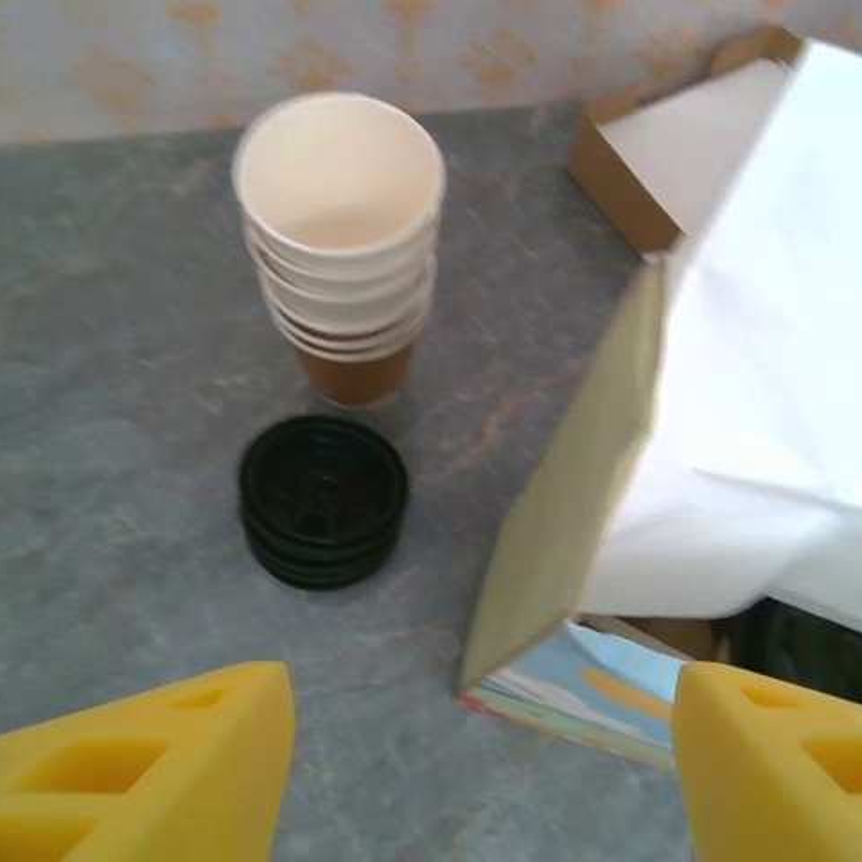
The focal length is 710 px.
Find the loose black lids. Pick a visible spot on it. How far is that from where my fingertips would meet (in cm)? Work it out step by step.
Where the fingertips would meet: pixel (481, 694), depth ~ 9.4 cm
Loose black lids: pixel (324, 500), depth ~ 38.3 cm
Ahead = object depth - fingertip depth = 38.3 - 9.4 = 28.9 cm
Right of the fingertips ~ -8.2 cm
Down from the fingertips ~ 0.2 cm
Straight-line distance = sqrt(ahead**2 + right**2 + down**2) = sqrt(28.9**2 + (-8.2)**2 + 0.2**2) = 30.0 cm
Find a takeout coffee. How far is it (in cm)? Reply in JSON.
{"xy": [850, 661], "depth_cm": 29.2}
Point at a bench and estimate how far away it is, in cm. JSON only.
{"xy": [69, 449], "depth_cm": 42.6}
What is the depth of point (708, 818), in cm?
8.2
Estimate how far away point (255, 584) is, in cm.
40.7
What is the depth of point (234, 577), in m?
0.407
